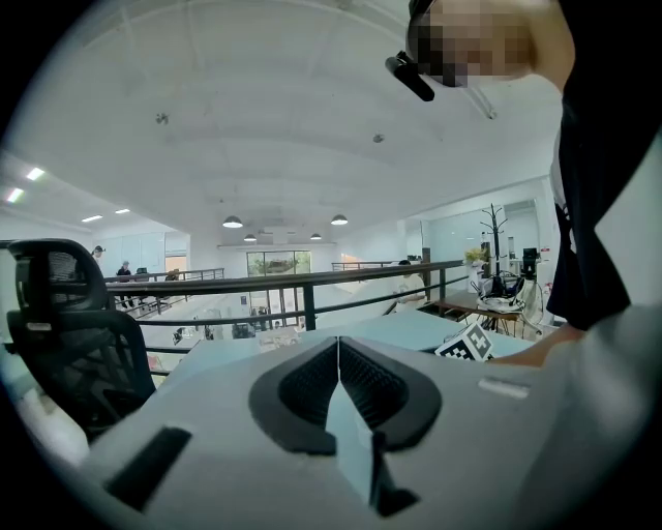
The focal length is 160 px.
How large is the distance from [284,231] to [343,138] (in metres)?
4.012

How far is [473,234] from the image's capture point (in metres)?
3.595

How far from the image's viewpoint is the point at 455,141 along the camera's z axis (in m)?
2.198

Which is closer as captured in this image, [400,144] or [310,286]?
[310,286]

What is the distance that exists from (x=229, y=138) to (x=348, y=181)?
349.8cm

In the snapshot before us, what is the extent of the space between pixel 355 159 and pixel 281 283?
13.006ft

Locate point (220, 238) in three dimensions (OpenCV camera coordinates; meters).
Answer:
(-4.985, -0.977, 5.737)

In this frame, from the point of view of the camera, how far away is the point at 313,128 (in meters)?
2.511

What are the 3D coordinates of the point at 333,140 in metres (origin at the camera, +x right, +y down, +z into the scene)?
(-0.075, -2.634, 2.879)

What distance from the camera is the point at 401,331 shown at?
2.212 feet

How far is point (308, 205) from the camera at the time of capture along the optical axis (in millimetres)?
6081

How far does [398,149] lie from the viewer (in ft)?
10.255

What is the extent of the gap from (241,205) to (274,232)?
161.7 cm

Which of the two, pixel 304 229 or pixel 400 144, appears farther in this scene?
pixel 304 229

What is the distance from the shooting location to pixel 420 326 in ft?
2.294

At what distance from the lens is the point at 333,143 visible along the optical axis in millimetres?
2972

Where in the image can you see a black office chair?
[62, 322]

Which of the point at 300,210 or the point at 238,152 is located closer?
the point at 238,152
